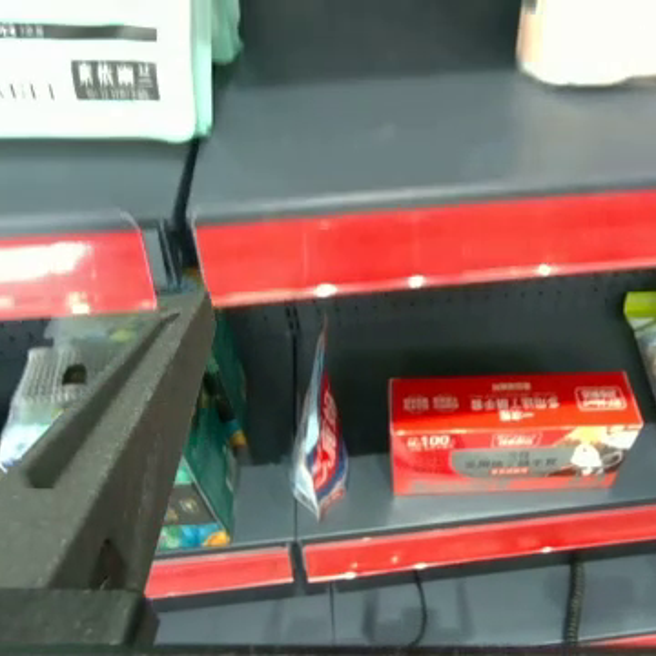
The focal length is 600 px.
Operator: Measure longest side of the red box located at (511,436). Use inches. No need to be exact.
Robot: 9 inches, roughly.
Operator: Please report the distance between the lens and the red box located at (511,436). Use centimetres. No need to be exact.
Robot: Roughly 57 centimetres from the viewpoint.
